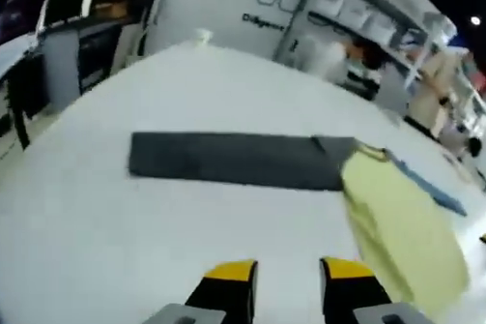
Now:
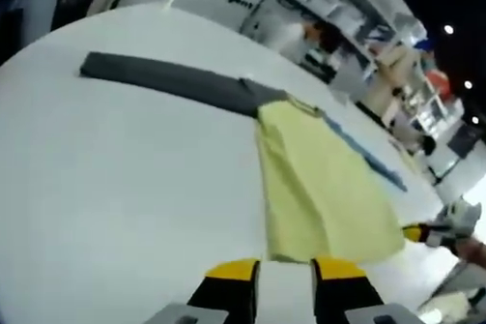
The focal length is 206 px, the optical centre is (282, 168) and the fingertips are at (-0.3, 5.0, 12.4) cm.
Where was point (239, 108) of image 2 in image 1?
[324, 184]
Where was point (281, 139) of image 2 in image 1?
[371, 214]
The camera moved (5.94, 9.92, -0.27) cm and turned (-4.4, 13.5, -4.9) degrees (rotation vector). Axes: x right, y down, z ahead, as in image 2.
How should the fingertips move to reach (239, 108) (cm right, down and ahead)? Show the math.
Same point in image 1: (324, 184)
Lens distortion: small
Without the rotation = (324, 184) rotated by (4.4, -13.5, 4.9) degrees = (274, 169)
Parallax in y = 169 - 108 = 61 px
Pixels from centre = 169 - 168 = 1 px
Depth = (focal length * move down - pixels from centre * move ahead) / parallax = (206 * 9.92 - 1 * (-0.27)) / 61 = (2043.52 - (-0.27)) / 61 = 2043.79 / 61 = 33.5 cm
Right of the camera: about -7.3 cm
Down from the camera: about -10.2 cm
From the fingertips = (right, down, depth) - fingertips = (-7.3, -10.2, 33.5) - (-0.3, 5.0, 12.4) = (-7.0, -15.2, 21.1) cm
Between the fingers? no
